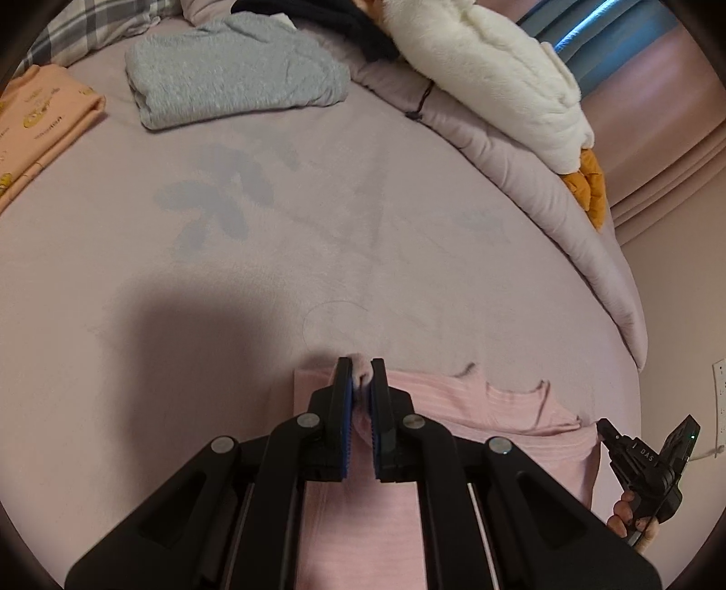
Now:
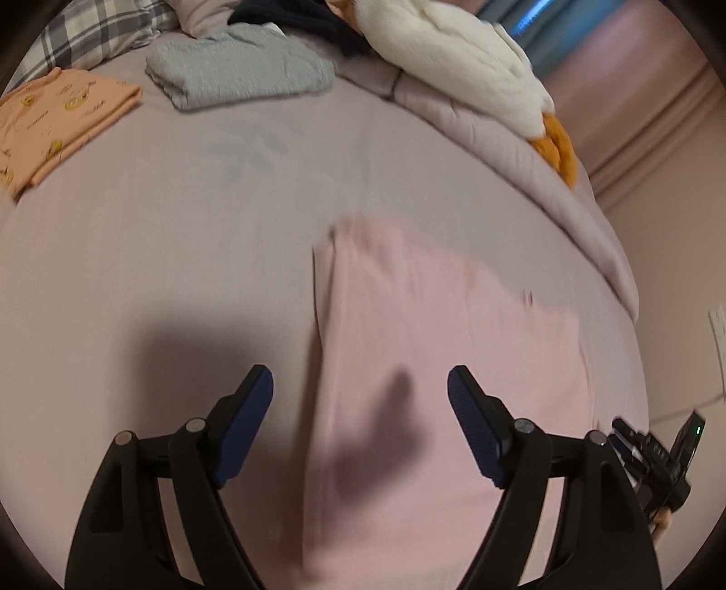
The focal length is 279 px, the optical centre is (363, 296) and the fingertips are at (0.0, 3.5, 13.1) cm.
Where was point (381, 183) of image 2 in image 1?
[393, 244]
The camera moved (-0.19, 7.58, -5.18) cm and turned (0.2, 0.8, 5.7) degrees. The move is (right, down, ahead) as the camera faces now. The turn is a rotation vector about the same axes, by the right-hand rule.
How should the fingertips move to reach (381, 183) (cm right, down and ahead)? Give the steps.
In image 1: (393, 244)
Lens distortion: too large to triangulate
Depth by eye ≈ 27.0 cm
Right of the camera ≈ 1.9 cm
Down from the camera ≈ -11.6 cm
Offset = (right, down, depth) - fingertips = (1.9, -11.6, 27.0) - (0.0, 3.5, 13.1) = (1.9, -15.1, 13.9) cm
Is that point where the fingertips would close? no
